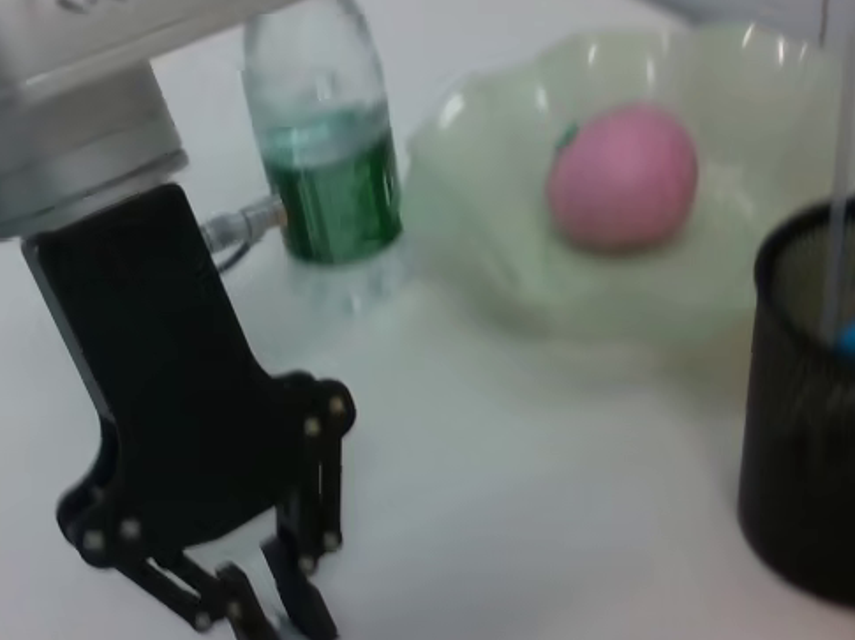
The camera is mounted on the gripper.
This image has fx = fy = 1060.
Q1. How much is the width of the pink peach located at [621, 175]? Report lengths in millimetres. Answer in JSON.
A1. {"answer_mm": 64}

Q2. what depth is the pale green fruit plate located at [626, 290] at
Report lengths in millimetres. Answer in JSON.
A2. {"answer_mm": 474}

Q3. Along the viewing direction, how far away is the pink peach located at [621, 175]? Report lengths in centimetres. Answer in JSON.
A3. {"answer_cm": 46.3}

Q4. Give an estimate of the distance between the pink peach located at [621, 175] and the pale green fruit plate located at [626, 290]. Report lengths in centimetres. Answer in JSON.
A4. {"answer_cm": 5.1}

